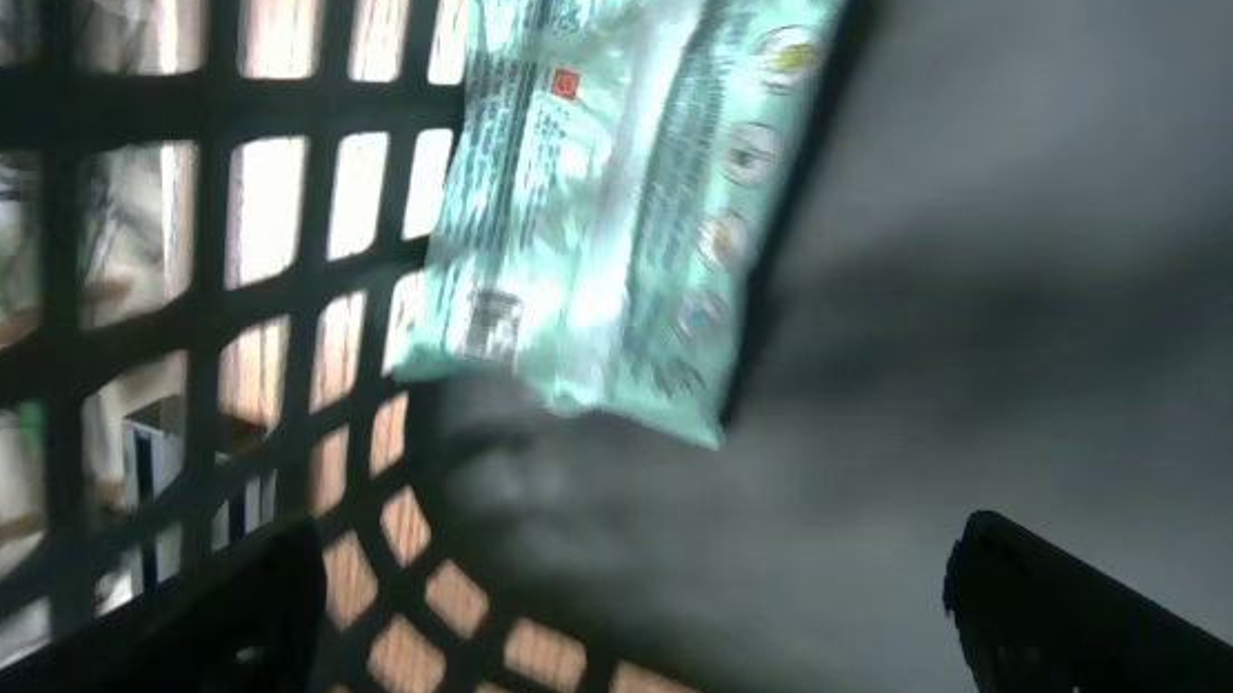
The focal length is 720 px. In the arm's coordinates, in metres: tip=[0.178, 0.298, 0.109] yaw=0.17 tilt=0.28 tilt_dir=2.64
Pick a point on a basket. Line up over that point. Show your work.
Basket: pixel (136, 101)
Where the gripper would land: (695, 371)
Error right in the image ≈ -0.067 m
Error up in the image ≈ 0.057 m
Image right, in the arm's axes = (cos(yaw), sin(yaw)) = (cos(0.17), sin(0.17)) = (0.986, 0.169)
Image up, in the arm's axes = (-sin(yaw), cos(yaw)) = (-0.169, 0.986)
Move = error right · image right + error up · image up = -0.067 · (0.986, 0.169) + 0.057 · (-0.169, 0.986) = (-0.076, 0.045) m
New position = tip + move = (0.178, 0.298) + (-0.076, 0.045) = (0.102, 0.343) m
Length of the move = √((-0.076)² + 0.045²) = 0.088 m
Lined up before moving (within 0.02 m)? 0.088 ≥ 0.02, so no
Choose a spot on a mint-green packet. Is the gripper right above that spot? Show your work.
Mint-green packet: pixel (625, 165)
Where the gripper would land: (695, 371)
Error right in the image ≈ -0.014 m
Error up in the image ≈ 0.045 m
Image right, in the arm's axes = (cos(yaw), sin(yaw)) = (cos(0.17), sin(0.17)) = (0.986, 0.169)
Image up, in the arm's axes = (-sin(yaw), cos(yaw)) = (-0.169, 0.986)
Move = error right · image right + error up · image up = -0.014 · (0.986, 0.169) + 0.045 · (-0.169, 0.986) = (-0.021, 0.042) m
New position = tip + move = (0.178, 0.298) + (-0.021, 0.042) = (0.157, 0.340) m
Length of the move = √((-0.021)² + 0.042²) = 0.047 m
Lined up (within 0.02 m)? 0.047 ≥ 0.02, so no
